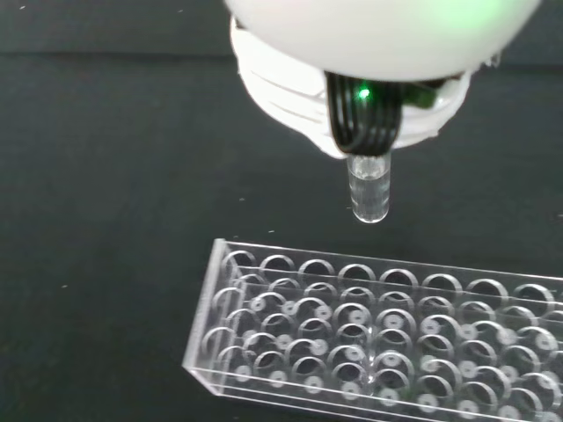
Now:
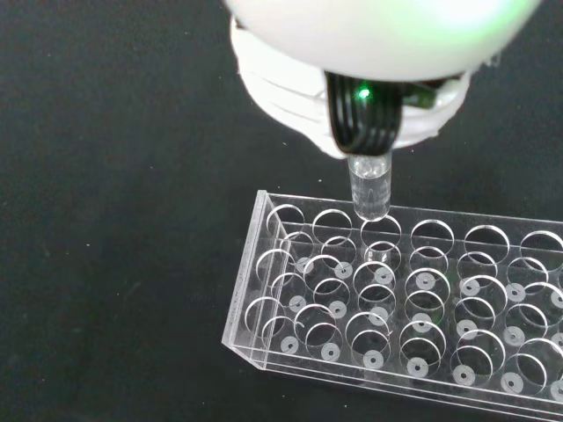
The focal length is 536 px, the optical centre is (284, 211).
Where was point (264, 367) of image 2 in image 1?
[221, 391]
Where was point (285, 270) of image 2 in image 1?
[240, 306]
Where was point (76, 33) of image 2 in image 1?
[59, 98]
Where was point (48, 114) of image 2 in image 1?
[32, 169]
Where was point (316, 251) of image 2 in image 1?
[267, 291]
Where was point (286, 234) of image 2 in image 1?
[241, 275]
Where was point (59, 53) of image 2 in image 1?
[43, 114]
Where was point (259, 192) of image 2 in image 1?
[216, 240]
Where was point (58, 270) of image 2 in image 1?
[37, 308]
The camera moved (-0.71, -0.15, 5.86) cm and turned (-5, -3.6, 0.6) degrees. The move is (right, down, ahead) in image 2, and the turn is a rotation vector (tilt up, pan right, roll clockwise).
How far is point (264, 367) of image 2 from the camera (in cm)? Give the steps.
In image 1: (221, 391)
Lens distortion: small
Without the rotation = (221, 391) rotated by (5, 3.6, -0.6) degrees = (258, 340)
Disparity in y = 340 - 367 = -27 px
Pixels from centre = 340 - 211 = 129 px
Depth = (focal length * move down - pixels from centre * move ahead) / disparity = (536 * (-0.15) - 129 * 5.86) / (-27) = (-80.4 - 755.94) / (-27) = -836.34 / (-27) = 31.0 cm
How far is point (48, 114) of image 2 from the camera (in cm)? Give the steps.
In image 1: (32, 169)
Lens distortion: small
Without the rotation = (32, 169) rotated by (5, 3.6, -0.6) degrees = (69, 126)
Disparity in x = 69 - 48 = 21 px
Pixels from centre = 69 - 284 = -215 px
Depth = (focal length * move right - pixels from centre * move ahead) / disparity = (536 * (-0.71) - (-215) * 5.86) / 21 = (-380.56 - (-1259.9)) / 21 = 879.34 / 21 = 41.9 cm
